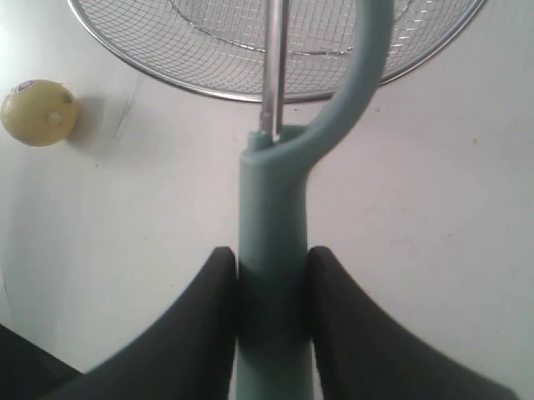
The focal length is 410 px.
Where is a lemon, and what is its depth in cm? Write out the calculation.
Pixel: (39, 108)
Opposite edges: (24, 143), (54, 82)
Size in the image = √((54 - 24)² + (143 - 82)²) = 68 px
True size ≈ 5.5 cm
Depth = focal length × true size / size in the image = 410 × 5.5 / 68 = 33.2 cm
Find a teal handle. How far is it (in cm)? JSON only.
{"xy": [275, 349], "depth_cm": 10.7}
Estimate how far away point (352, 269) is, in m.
0.290
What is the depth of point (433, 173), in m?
0.271
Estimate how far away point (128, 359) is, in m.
0.074
